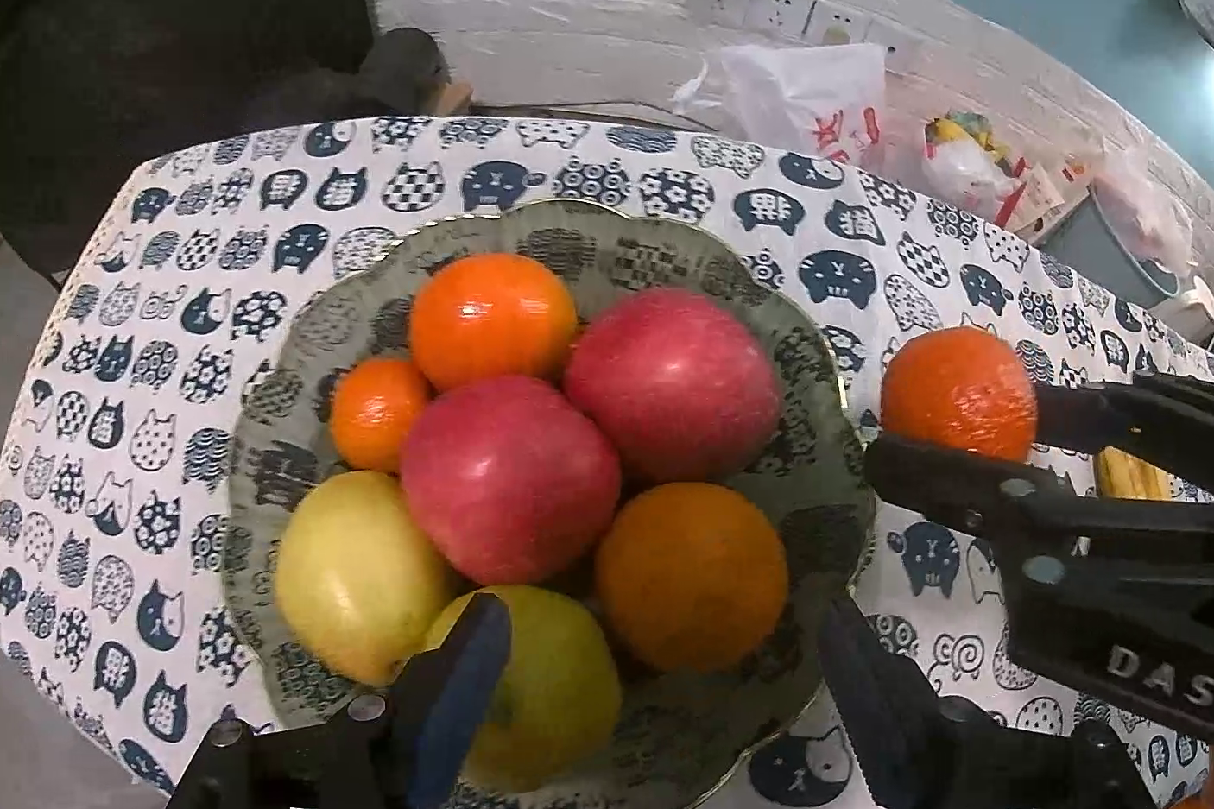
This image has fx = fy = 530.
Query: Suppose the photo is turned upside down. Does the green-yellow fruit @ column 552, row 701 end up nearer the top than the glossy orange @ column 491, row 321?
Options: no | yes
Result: yes
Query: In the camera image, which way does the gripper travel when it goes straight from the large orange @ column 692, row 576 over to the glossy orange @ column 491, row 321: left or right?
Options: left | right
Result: left
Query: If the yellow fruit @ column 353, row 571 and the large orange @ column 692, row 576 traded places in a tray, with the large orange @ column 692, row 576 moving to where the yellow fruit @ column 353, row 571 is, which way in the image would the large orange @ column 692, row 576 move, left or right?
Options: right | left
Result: left
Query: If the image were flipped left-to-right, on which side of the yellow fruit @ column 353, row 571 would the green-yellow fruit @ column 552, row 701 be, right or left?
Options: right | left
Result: left
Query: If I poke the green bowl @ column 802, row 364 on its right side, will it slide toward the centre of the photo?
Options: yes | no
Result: yes
